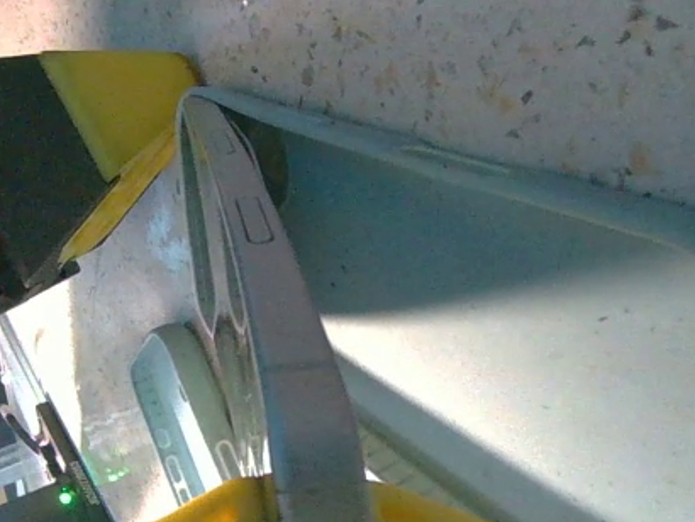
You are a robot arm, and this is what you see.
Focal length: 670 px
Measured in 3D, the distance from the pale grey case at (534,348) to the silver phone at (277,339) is 5.6 centimetres.
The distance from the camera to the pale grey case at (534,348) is 11.4 centimetres.
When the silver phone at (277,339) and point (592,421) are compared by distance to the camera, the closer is the silver phone at (277,339).
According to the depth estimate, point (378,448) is 15.8 centimetres from the camera.
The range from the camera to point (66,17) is 26.4 centimetres.
